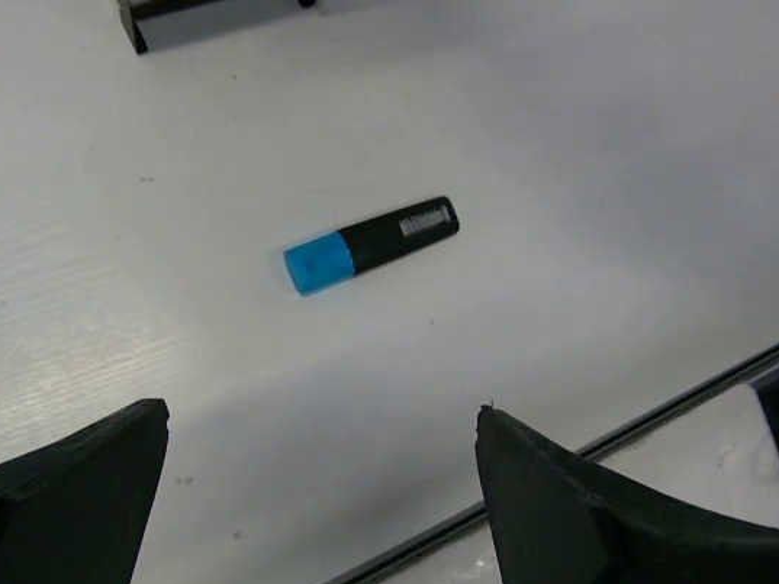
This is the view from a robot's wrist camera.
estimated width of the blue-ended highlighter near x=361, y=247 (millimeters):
25
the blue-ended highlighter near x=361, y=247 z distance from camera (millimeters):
310
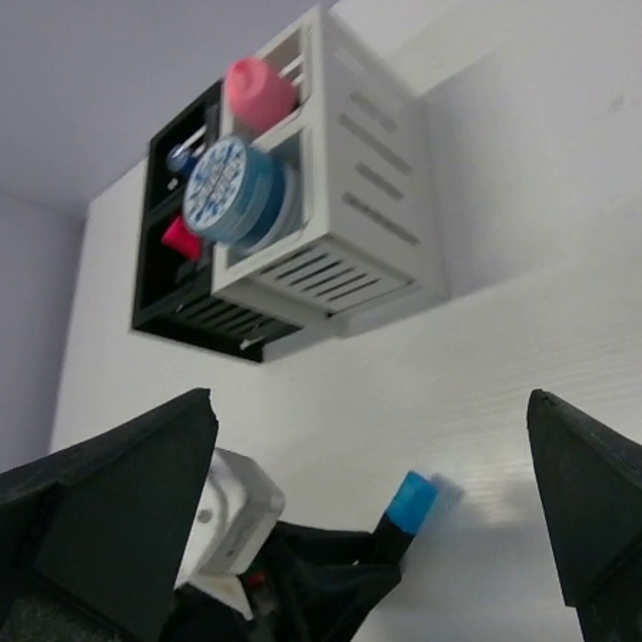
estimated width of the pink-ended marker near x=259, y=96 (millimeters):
47
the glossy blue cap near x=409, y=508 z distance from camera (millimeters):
359
